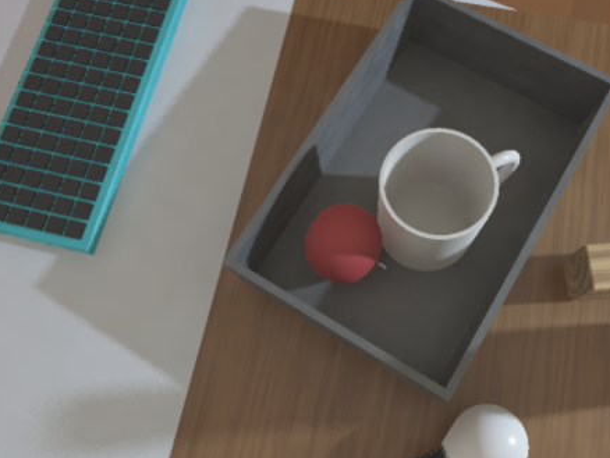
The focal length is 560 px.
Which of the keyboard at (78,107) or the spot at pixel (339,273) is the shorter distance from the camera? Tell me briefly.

The spot at pixel (339,273), I think.

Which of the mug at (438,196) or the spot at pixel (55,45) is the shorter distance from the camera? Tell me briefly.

The mug at (438,196), I think.

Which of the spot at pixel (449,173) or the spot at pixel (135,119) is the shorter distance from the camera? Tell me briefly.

The spot at pixel (449,173), I think.

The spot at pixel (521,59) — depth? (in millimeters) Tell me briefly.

487 mm or so.

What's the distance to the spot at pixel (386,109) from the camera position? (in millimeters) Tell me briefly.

Looks like 542 mm.

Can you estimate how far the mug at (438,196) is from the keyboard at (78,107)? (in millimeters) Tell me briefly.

Just about 354 mm.

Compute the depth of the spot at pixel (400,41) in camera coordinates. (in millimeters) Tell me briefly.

Roughly 531 mm from the viewpoint.

